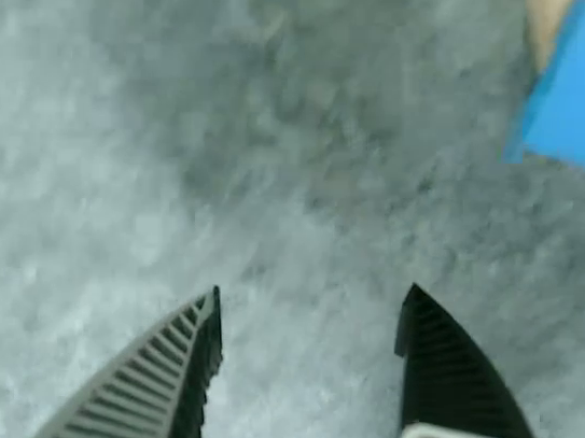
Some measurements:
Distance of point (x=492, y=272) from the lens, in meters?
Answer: 0.151 m
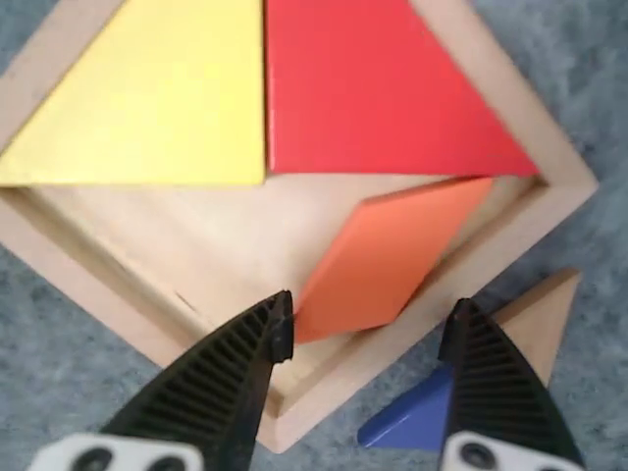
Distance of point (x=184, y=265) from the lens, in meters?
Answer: 0.126 m
